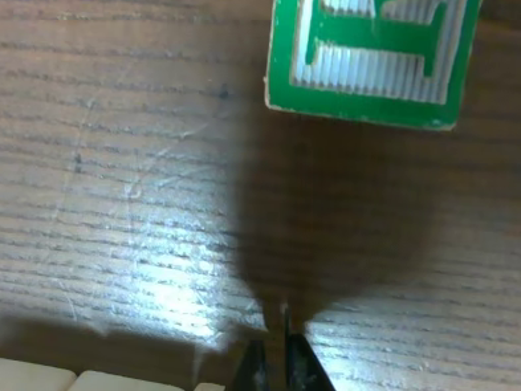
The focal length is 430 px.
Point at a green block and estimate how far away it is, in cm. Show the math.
Location: (371, 37)
Edge pixels: (271, 36), (468, 56)
Apparent span = sqrt((468 - 271)^2 + (56 - 36)^2) = 198 px
Actual span: about 2.8 cm
Distance = focal length * actual span / apparent span = 430 * 2.8 / 198 = 6.1 cm
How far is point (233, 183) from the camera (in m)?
0.098
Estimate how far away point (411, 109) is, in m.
0.062
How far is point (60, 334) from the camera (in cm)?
11.5
